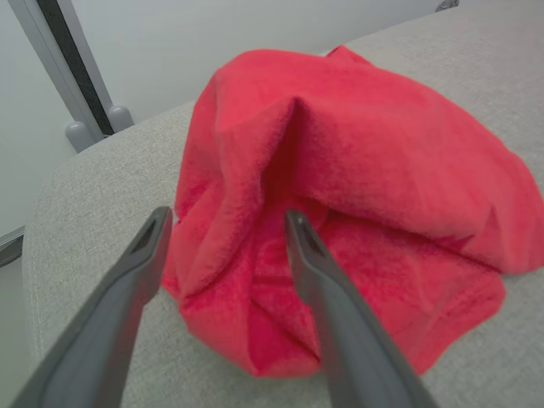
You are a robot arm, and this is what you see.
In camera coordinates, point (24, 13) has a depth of 32.6 cm.
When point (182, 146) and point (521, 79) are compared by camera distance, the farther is point (521, 79).
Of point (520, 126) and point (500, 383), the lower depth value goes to point (500, 383).
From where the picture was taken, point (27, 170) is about 44.7 cm away.
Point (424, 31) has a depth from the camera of 38.5 cm.
